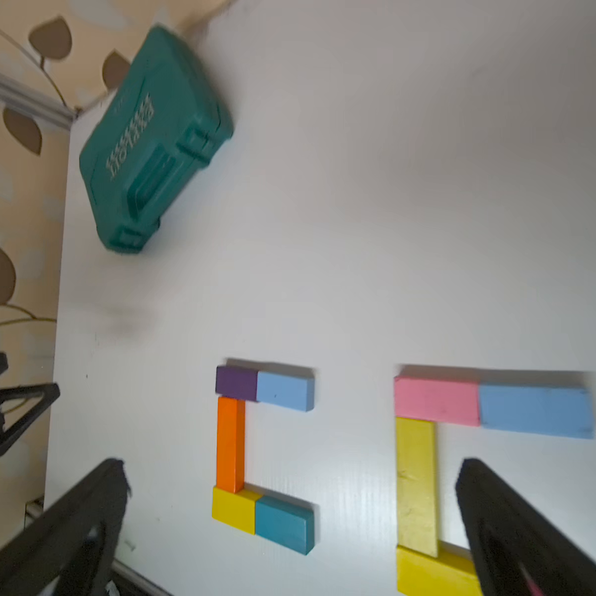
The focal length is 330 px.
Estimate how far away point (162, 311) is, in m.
0.45
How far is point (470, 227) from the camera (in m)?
0.26
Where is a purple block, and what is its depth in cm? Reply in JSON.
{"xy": [237, 381], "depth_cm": 35.4}
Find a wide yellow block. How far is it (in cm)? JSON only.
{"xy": [428, 576], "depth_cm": 23.9}
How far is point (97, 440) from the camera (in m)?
0.51
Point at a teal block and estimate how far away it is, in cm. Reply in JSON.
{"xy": [283, 520], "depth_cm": 31.0}
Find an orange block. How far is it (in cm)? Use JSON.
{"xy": [230, 445], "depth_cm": 35.4}
